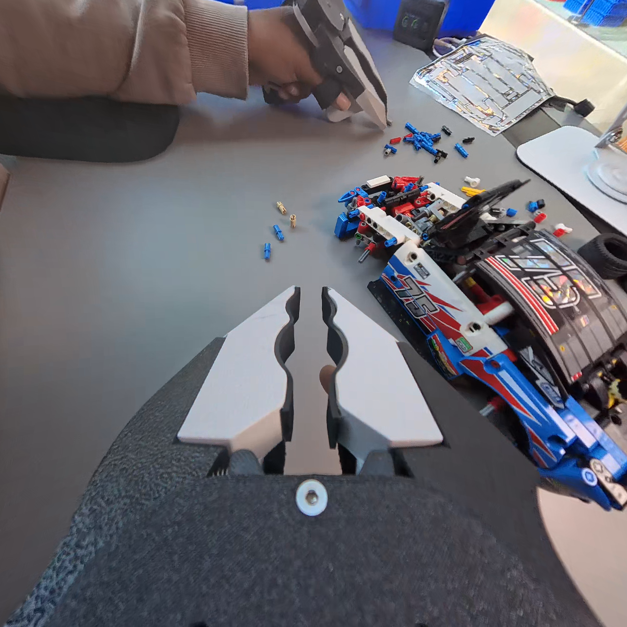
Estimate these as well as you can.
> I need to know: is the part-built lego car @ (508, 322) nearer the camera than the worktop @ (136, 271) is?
yes
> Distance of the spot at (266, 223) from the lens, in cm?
Around 25.2 cm.
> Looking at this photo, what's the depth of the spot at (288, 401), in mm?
Somewhere near 73 mm.
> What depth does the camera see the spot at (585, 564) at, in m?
The camera is 0.155 m from the spot at (585, 564).
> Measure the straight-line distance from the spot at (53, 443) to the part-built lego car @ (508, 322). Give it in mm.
Looks like 289 mm.
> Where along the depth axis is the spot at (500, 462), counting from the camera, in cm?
Approximately 5.9 cm.
